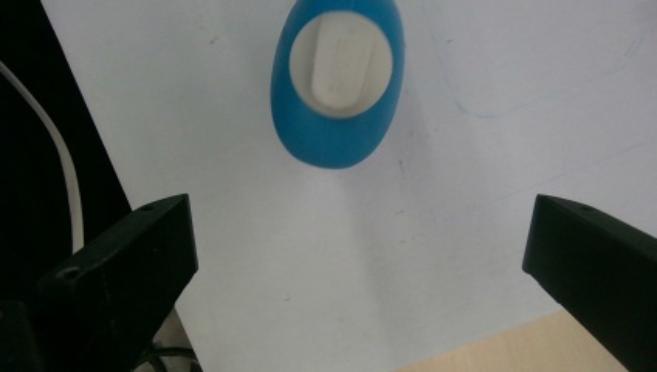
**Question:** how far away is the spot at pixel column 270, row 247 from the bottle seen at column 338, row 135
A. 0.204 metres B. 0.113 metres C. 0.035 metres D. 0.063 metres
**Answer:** A. 0.204 metres

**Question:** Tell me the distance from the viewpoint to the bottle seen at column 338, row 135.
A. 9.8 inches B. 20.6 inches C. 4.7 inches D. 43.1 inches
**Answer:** C. 4.7 inches

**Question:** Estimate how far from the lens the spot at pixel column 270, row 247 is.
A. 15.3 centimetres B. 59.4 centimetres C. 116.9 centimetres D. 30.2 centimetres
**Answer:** D. 30.2 centimetres

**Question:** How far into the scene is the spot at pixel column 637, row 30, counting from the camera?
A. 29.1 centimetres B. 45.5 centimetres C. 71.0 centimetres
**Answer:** A. 29.1 centimetres

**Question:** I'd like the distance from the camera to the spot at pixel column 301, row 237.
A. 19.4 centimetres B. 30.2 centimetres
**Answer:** B. 30.2 centimetres

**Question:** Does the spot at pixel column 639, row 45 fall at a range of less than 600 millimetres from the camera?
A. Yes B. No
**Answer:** A. Yes

